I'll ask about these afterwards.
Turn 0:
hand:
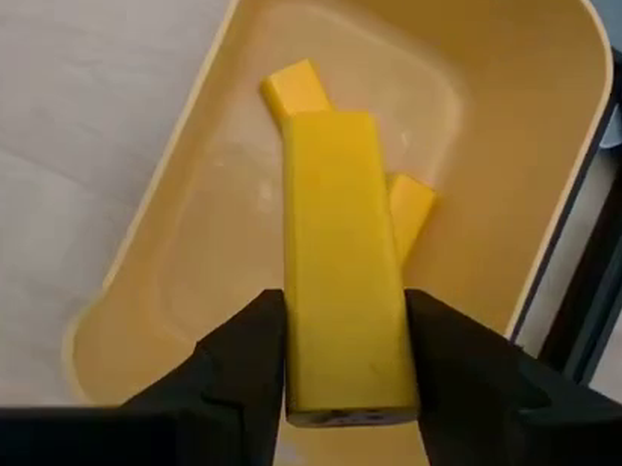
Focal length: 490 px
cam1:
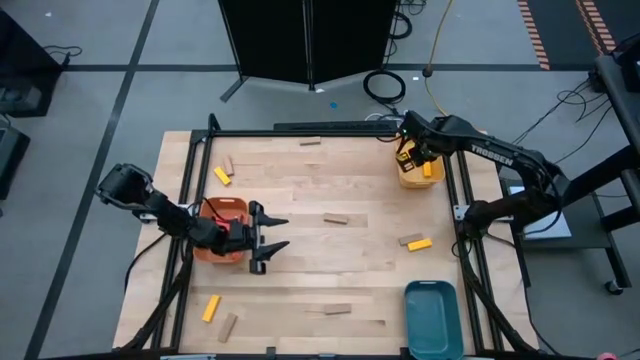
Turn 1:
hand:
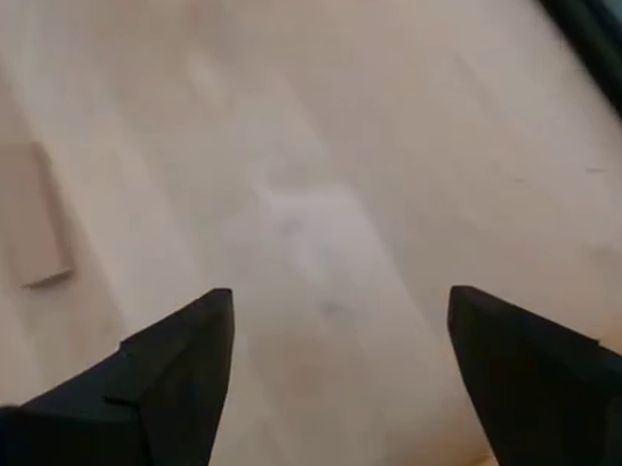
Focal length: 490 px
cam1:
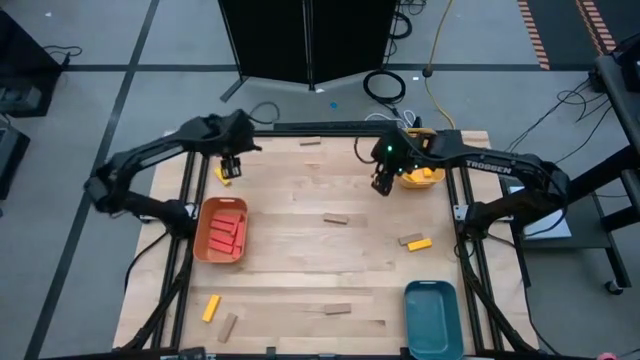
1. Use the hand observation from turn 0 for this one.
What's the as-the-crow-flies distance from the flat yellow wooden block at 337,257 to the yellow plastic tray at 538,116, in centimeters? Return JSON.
{"estimate_cm": 14.6}
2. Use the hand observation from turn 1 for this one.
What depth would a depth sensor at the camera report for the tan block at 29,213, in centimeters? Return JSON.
{"estimate_cm": 26.0}
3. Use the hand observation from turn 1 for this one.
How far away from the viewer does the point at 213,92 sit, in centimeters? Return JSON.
{"estimate_cm": 27.6}
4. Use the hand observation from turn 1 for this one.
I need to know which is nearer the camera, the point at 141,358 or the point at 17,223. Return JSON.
{"estimate": "point at 141,358"}
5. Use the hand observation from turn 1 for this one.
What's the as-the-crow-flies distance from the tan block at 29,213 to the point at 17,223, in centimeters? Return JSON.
{"estimate_cm": 0.8}
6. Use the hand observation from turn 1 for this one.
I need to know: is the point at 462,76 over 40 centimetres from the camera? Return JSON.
{"estimate": false}
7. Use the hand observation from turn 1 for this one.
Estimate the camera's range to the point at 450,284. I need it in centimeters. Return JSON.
{"estimate_cm": 26.4}
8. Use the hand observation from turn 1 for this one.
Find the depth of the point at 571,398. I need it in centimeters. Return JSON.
{"estimate_cm": 6.7}
